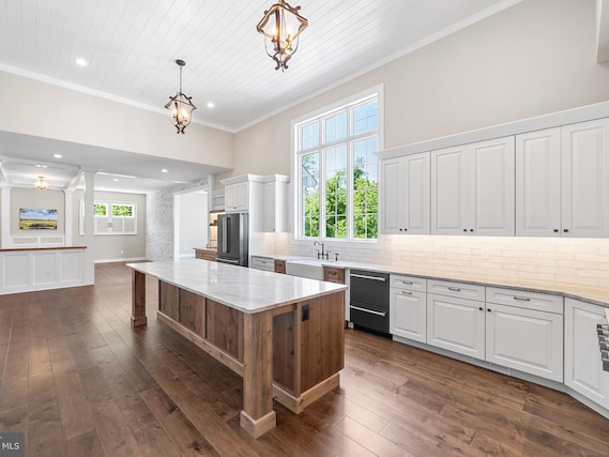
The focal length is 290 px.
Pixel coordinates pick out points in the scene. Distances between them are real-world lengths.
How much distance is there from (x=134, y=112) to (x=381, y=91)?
4.24 meters

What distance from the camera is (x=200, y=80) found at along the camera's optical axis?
4.49 meters

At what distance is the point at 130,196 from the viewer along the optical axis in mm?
11497

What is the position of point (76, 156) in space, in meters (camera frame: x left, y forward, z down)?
(4.38, 5.44, -1.38)

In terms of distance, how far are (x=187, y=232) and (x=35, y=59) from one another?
23.1 ft

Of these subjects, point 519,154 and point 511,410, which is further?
point 519,154

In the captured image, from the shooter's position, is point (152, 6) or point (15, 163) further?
point (15, 163)

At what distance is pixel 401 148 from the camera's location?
11.7 feet

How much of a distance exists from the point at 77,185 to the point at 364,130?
362 inches

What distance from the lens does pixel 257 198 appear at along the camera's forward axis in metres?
5.61

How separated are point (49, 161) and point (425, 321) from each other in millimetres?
7462

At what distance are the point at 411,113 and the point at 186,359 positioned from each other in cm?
391

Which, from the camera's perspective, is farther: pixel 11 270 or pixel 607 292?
pixel 11 270

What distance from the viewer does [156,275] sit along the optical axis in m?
2.97

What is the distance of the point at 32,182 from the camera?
8.98m

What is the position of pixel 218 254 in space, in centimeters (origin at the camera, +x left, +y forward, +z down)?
(179, 601, 53)

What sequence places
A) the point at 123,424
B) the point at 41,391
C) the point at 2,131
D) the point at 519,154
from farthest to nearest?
1. the point at 2,131
2. the point at 519,154
3. the point at 41,391
4. the point at 123,424

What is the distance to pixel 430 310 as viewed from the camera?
10.4 feet

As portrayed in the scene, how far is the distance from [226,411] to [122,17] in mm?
4007

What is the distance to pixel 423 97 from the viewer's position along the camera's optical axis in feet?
12.3

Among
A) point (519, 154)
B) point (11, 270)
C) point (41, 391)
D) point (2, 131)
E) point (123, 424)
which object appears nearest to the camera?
point (123, 424)

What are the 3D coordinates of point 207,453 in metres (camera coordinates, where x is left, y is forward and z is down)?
(0.58, 1.71, 1.33)

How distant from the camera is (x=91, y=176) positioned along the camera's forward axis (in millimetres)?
6600
